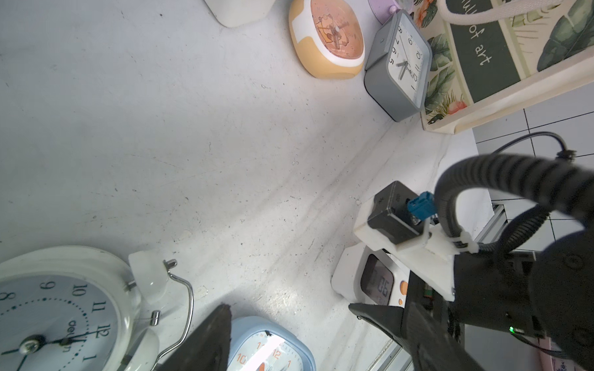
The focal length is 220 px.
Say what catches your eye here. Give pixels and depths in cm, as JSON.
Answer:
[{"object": "white twin-bell clock", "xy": [55, 318], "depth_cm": 12.1}]

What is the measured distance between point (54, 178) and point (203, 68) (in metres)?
0.136

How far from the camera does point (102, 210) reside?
0.169 m

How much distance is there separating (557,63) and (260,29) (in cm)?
37.4

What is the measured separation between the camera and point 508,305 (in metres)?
0.147

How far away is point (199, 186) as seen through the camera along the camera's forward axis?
0.202 metres

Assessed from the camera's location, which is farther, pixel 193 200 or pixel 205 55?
pixel 205 55

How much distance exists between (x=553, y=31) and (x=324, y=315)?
429 millimetres

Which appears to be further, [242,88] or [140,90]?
[242,88]

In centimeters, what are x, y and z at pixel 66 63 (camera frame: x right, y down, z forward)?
(-16.1, -8.0, 17.1)

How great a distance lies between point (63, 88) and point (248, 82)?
13.7cm

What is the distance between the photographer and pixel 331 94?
0.298 m

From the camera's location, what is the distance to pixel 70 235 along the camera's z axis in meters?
0.159

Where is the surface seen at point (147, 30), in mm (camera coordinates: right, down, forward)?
(-125, -121, 198)

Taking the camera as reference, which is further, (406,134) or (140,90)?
(406,134)

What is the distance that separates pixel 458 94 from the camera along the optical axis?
358mm

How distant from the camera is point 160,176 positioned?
188 mm

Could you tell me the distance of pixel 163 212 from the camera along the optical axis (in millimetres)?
186
